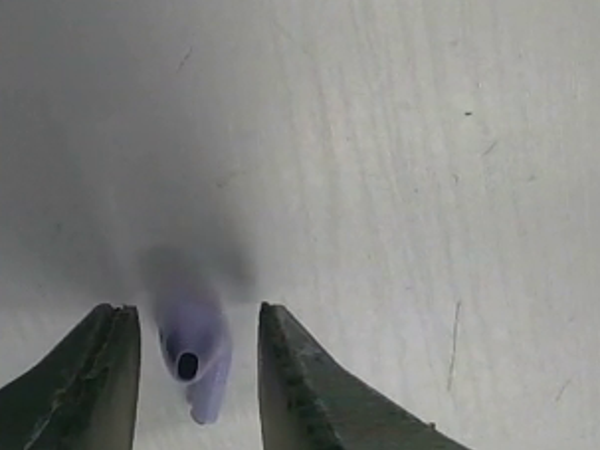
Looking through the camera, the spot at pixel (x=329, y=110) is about 0.141 metres away.
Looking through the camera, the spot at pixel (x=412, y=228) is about 0.157 metres away.
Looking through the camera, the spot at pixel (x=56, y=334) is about 0.153 metres away.
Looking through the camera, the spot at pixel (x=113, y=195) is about 0.141 metres away.
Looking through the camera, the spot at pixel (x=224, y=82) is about 0.135 metres away.
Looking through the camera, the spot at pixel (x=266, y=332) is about 0.127 metres away.
